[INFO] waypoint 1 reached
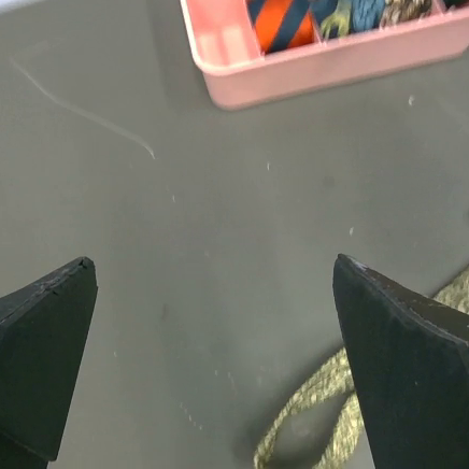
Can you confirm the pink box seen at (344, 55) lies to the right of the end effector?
yes
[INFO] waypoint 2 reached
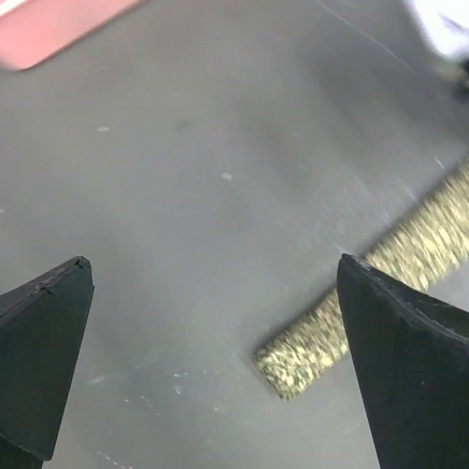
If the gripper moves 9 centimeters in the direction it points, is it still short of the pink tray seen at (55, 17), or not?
yes
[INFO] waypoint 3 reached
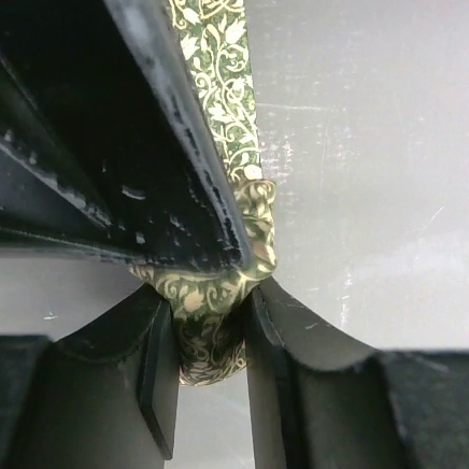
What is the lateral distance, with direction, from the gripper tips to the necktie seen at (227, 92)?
0.4 centimeters right
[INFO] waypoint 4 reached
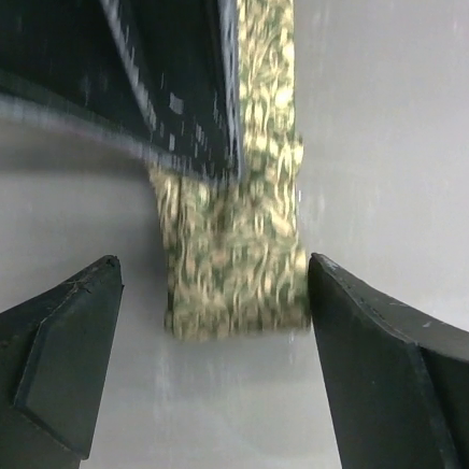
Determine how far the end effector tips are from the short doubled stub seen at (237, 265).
1.7 centimeters
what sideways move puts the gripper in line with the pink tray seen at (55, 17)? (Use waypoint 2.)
11.5 centimeters left
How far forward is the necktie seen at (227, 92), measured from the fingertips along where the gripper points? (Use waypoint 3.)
3.4 centimeters
